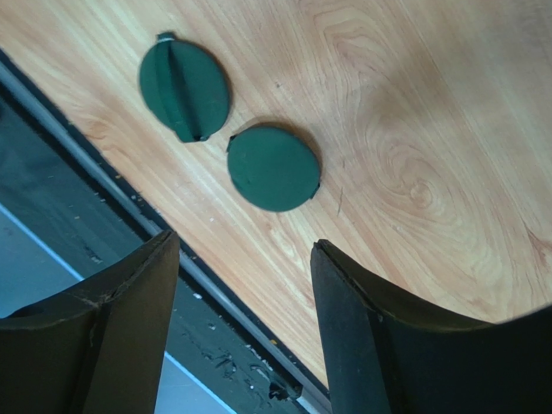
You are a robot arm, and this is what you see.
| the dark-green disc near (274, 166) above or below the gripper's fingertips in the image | Above. |
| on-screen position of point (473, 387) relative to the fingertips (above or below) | Below. |
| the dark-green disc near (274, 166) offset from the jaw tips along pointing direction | 6.1 cm. |
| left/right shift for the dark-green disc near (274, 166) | 1.7 cm to the right. |
